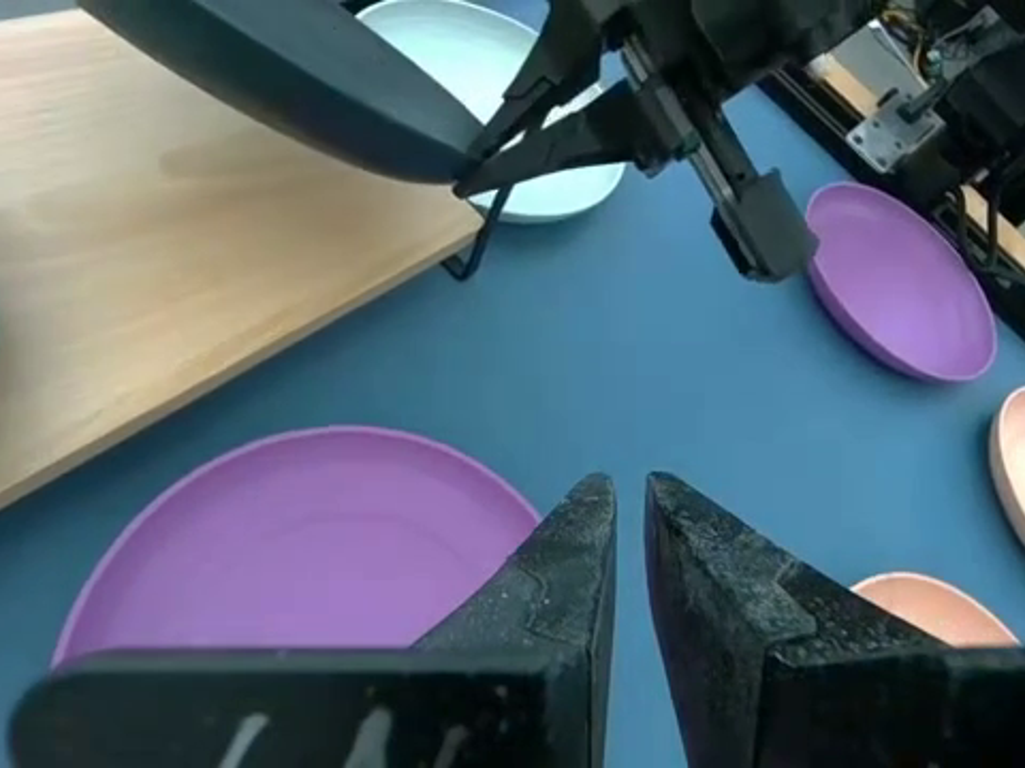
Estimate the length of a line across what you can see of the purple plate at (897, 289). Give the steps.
True span: about 19.0 cm
Opposite edges: (812, 203), (981, 371)
Apparent span = sqrt((981 - 812)^2 + (371 - 203)^2) = 238 px
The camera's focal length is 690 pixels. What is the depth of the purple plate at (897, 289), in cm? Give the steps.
Distance from the camera = focal length * true span / apparent span = 690 * 19.0 / 238 = 55.1 cm
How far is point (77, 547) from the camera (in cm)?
25.8
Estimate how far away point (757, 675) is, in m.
0.060
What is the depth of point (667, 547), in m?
0.088
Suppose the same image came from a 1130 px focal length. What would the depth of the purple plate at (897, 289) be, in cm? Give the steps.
Distance from the camera = focal length * true span / apparent span = 1130 * 19.0 / 238 = 90.2 cm
